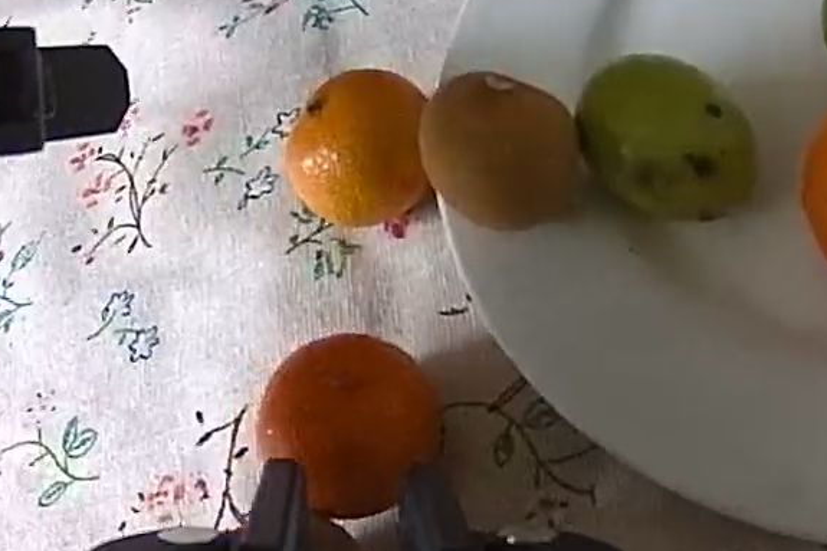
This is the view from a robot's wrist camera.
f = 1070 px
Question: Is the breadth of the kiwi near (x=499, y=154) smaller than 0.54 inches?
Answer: No.

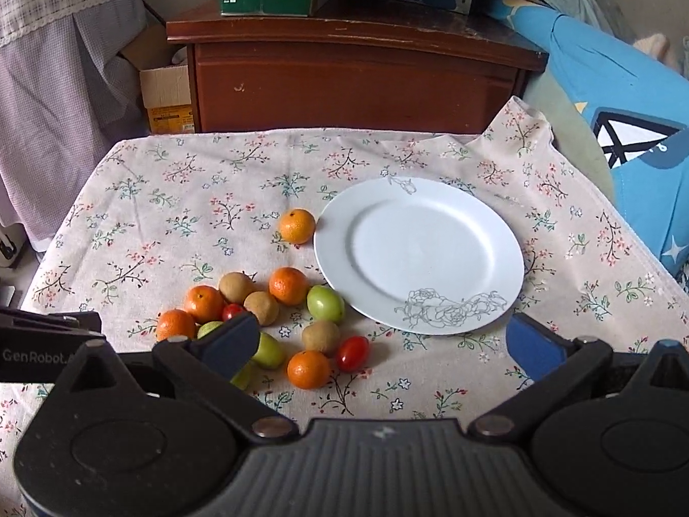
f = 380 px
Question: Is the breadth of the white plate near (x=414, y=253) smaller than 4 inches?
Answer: No.

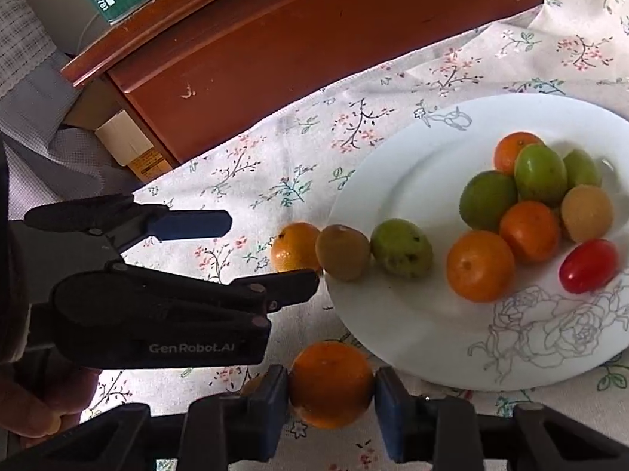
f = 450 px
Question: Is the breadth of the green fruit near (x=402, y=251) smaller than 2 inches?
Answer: Yes.

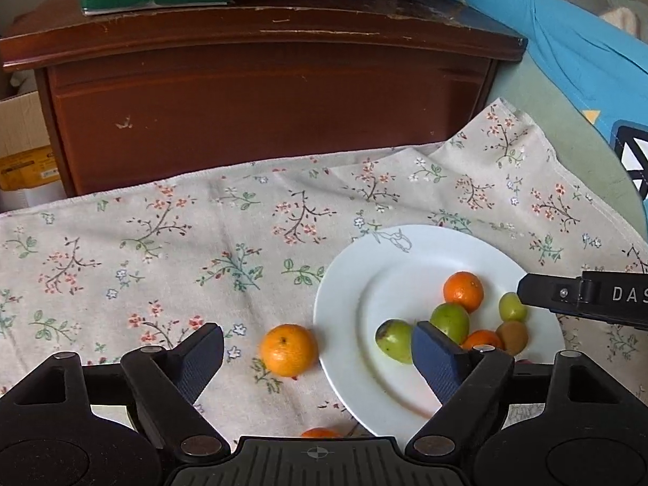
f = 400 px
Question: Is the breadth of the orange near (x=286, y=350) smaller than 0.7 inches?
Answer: No.

